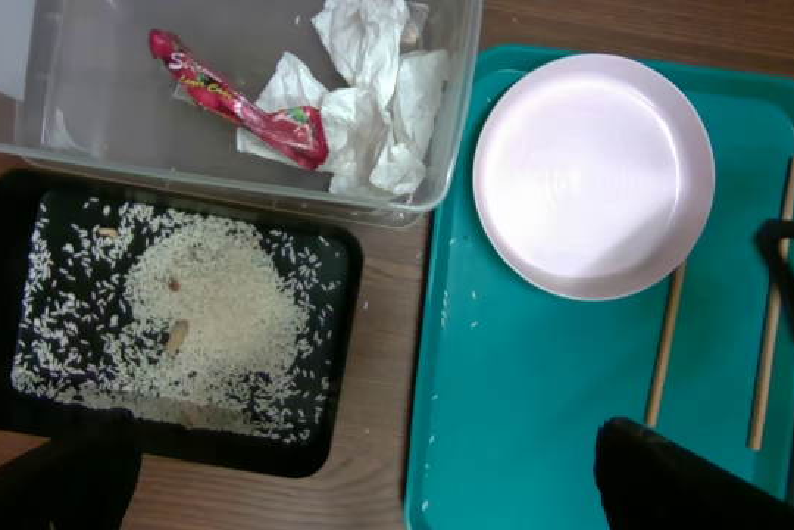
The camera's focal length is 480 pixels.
The hand-frame displacement from the fingertips to the red wrapper at pixel (288,127) is 5.9 centimetres left, 1.1 centimetres up and 28.0 centimetres forward.
The distance from the fingertips to the teal tray at pixel (531,374) is 32.2 centimetres.
The z-distance from the camera to the chopstick at pixel (762,383) is 38.6 centimetres.
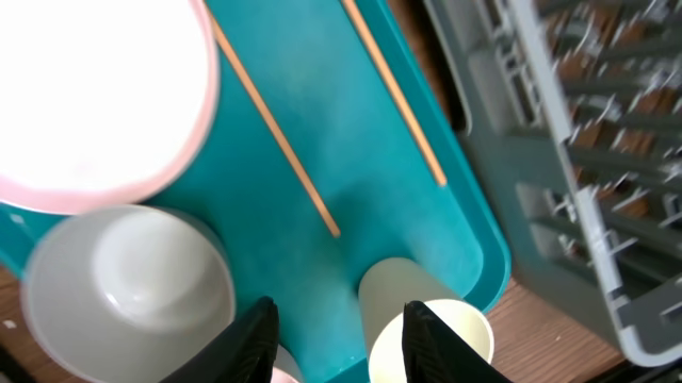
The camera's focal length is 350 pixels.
The distance from the fingertips to the teal tray at pixel (403,217) is 18.3 centimetres.
